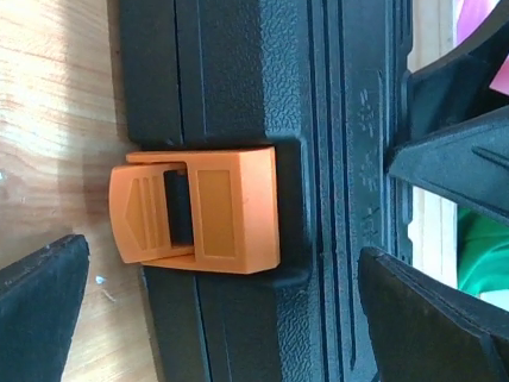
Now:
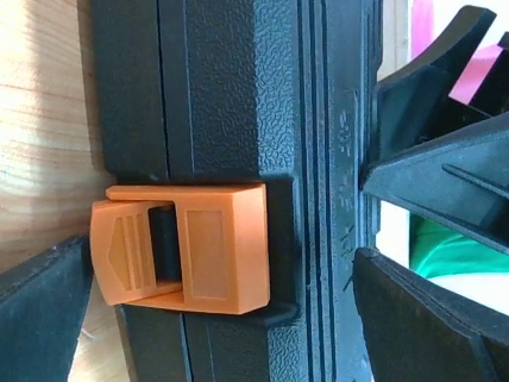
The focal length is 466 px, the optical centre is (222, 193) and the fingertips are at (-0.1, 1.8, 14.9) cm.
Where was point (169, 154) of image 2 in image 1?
[183, 118]
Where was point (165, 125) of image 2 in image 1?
[180, 91]
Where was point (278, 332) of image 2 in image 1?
[286, 294]
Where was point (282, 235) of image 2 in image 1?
[290, 197]
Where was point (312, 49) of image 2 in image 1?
[324, 20]
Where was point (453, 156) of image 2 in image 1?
[484, 138]
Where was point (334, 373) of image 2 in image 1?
[354, 352]
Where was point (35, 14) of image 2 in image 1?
out of view
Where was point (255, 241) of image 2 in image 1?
[263, 201]
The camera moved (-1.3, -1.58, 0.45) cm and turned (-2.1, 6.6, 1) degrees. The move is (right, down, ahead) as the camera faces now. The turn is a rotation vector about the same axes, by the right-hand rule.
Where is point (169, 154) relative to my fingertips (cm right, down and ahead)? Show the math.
Same point in image 1: (183, 118)
Lens distortion: small
Without the rotation = (183, 118) rotated by (2.1, -6.6, -1) degrees = (126, 100)
Shift in y = 100 - 154 = -54 px
Pixels from centre = 100 - 193 = -93 px
Depth = (focal length * move down - pixels from centre * move ahead) / shift = (466 * (-1.58) - (-93) * 0.45) / (-54) = (-736.28 - (-41.85)) / (-54) = -694.43 / (-54) = 12.9 cm
Right of the camera = (x - centre x) * depth / focal length = (169 - 222) * 12.9 / 466 = -1.5 cm
Down from the camera = (y - centre y) * depth / focal length = (154 - 193) * 12.9 / 466 = -1.1 cm
From the fingertips = (right, down, depth) - fingertips = (-1.5, -1.1, 12.9) - (-0.1, 1.8, 14.9) = (-1.4, -2.9, -2.0) cm
Between the fingers? no
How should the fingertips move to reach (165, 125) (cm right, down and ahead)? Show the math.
Same point in image 1: (180, 91)
Lens distortion: small
Without the rotation = (180, 91) rotated by (2.1, -6.6, -1) degrees = (122, 72)
Shift in y = 72 - 125 = -53 px
Pixels from centre = 72 - 193 = -121 px
Depth = (focal length * move down - pixels from centre * move ahead) / shift = (466 * (-1.58) - (-121) * 0.45) / (-53) = (-736.28 - (-54.45)) / (-53) = -681.83 / (-53) = 12.9 cm
Right of the camera = (x - centre x) * depth / focal length = (165 - 222) * 12.9 / 466 = -1.6 cm
Down from the camera = (y - centre y) * depth / focal length = (125 - 193) * 12.9 / 466 = -1.9 cm
From the fingertips = (right, down, depth) - fingertips = (-1.6, -1.9, 12.9) - (-0.1, 1.8, 14.9) = (-1.5, -3.7, -2.0) cm
Between the fingers? no
